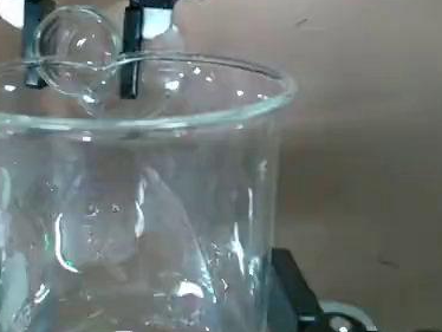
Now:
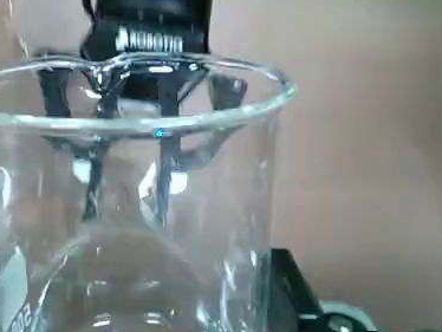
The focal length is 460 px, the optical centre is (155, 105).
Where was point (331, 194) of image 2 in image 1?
[407, 35]
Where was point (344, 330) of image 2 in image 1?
on the gripper
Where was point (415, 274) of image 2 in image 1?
out of view
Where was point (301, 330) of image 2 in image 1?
on the gripper
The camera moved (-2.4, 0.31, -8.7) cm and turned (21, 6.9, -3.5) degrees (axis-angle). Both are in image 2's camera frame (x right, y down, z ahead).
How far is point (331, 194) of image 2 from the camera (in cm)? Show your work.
Same point in image 1: (407, 35)
Lens distortion: small
Without the rotation = (407, 35) rotated by (-21, -6.9, 3.5) degrees = (341, 218)
Disparity in y = 218 - 194 = 24 px
Pixels from centre = 218 - 105 = 113 px
Depth = (focal length * move down - pixels from centre * move ahead) / disparity = (460 * 0.31 - 113 * (-8.7)) / 24 = (142.6 - (-983.1)) / 24 = 1125.7 / 24 = 46.9 cm
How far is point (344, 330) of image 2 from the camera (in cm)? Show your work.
Same point in image 1: it moves with the camera, so can't triangulate
Depth ~ 9.3 cm
